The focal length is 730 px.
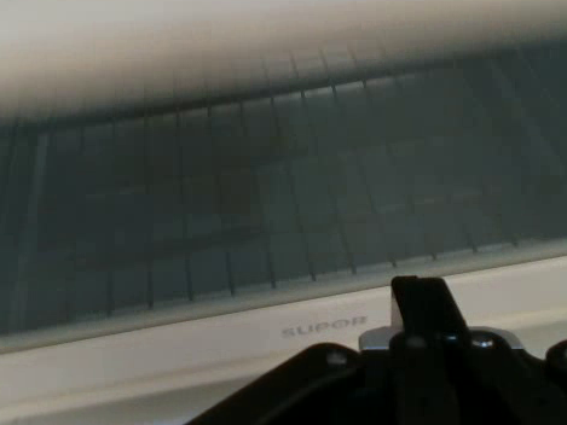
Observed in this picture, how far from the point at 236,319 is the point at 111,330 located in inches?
2.83

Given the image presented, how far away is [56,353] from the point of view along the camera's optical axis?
384 millimetres

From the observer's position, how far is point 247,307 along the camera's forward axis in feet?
1.318

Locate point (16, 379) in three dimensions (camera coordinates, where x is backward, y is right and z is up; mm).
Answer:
(-384, -138, -86)

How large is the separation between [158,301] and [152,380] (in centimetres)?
4.8

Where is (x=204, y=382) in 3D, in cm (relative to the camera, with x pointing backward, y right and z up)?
(-38.5, -4.1, -8.9)

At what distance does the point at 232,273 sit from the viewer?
1.373 ft

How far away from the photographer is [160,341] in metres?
0.388

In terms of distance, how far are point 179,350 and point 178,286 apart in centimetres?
4.4

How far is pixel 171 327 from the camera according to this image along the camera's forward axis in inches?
15.32

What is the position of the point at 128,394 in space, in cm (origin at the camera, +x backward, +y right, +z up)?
(-38.4, -8.0, -9.4)

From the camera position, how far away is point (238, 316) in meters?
0.388

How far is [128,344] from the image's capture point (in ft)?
1.270

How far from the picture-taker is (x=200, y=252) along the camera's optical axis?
42.2cm

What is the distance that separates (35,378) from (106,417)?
0.052 metres

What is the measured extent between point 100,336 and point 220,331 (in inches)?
2.54

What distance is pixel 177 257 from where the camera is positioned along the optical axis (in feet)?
1.385
